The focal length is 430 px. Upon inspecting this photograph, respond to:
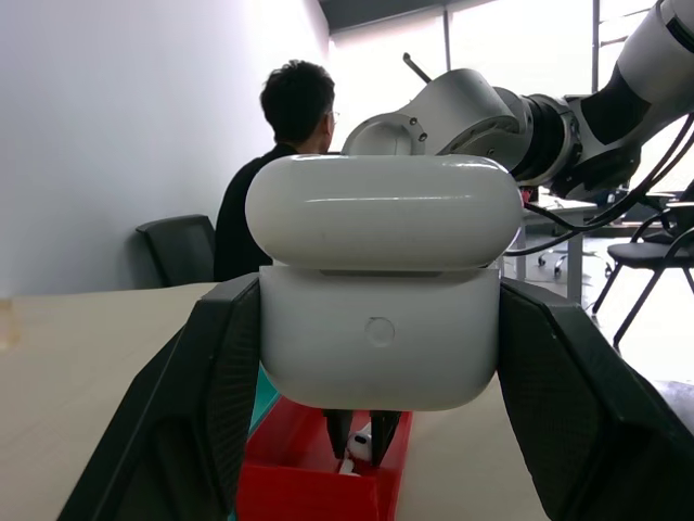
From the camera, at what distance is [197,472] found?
6.3 centimetres

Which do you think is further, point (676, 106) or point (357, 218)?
point (676, 106)

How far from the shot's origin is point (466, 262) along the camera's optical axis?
0.08 metres

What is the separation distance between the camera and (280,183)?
8.4 centimetres

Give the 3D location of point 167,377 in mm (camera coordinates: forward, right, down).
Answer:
(64, -27, 17)

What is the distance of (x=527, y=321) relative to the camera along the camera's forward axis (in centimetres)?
8.0

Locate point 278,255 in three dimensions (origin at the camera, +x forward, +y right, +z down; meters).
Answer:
(0.085, -0.013, -0.001)

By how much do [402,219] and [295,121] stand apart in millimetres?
998

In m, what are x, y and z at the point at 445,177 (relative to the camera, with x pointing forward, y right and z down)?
(0.081, 0.019, -0.016)

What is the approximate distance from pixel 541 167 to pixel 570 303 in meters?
0.28

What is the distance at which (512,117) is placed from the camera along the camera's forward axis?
0.26 metres

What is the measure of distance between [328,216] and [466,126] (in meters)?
0.19

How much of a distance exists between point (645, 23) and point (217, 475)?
0.36 metres

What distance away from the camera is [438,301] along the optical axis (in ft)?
0.28

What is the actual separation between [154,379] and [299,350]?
0.03 metres

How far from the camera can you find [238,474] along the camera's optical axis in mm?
75

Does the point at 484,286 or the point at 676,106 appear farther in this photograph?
the point at 676,106

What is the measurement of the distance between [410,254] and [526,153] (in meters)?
0.27

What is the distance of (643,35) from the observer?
279mm

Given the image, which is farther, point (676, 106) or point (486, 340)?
point (676, 106)

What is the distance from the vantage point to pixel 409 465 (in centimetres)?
24.7
